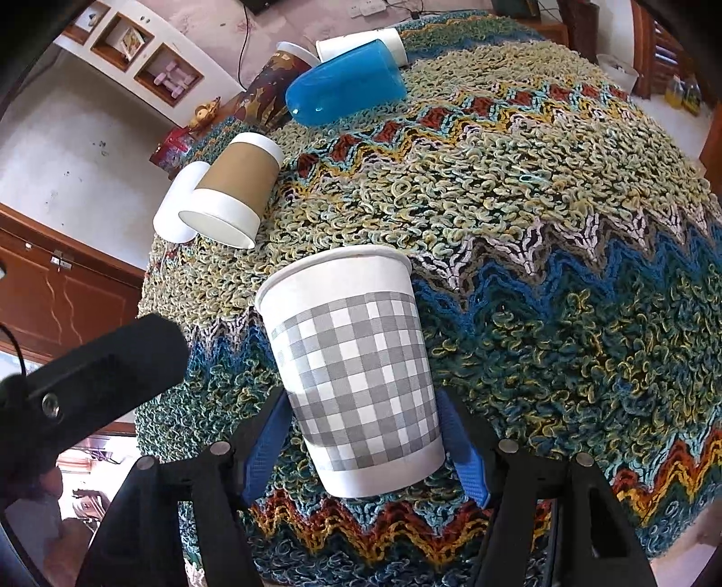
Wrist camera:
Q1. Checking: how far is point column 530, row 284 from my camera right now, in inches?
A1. Around 4.7 in.

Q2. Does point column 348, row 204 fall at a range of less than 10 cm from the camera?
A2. No.

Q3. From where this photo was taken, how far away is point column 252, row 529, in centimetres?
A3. Around 15.1 cm.

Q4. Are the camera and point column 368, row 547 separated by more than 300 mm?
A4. No.

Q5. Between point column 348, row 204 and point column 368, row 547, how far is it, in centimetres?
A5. Around 21.6 cm.

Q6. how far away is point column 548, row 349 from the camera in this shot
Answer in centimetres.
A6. Around 10.9 cm.

